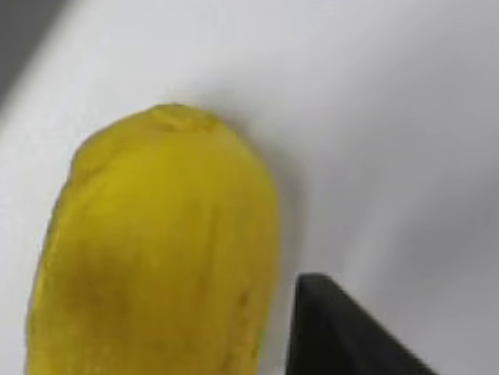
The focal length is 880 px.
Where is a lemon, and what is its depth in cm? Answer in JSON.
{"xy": [152, 283], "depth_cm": 15.2}
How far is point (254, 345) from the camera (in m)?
0.16
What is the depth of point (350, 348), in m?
0.10
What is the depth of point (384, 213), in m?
0.18
